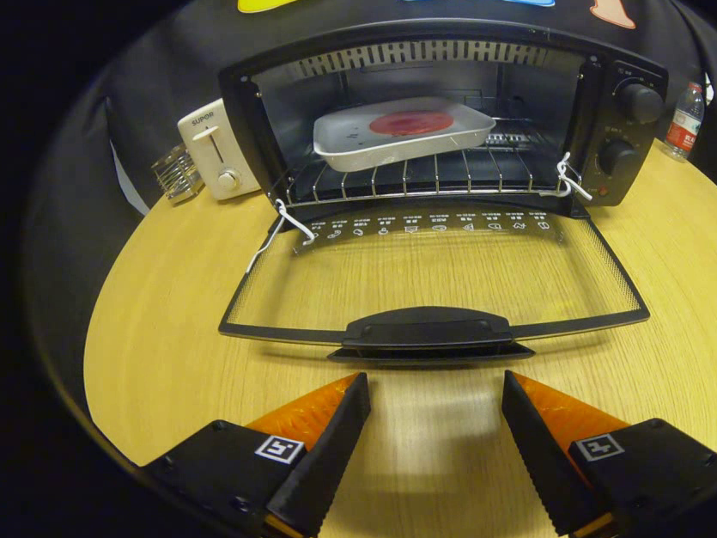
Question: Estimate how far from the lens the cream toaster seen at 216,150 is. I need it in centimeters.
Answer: 28.4cm.

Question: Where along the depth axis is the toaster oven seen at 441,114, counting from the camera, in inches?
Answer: 8.3in.

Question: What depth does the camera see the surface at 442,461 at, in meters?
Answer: 0.116m.

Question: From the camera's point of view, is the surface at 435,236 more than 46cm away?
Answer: No.

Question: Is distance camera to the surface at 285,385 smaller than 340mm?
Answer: Yes.

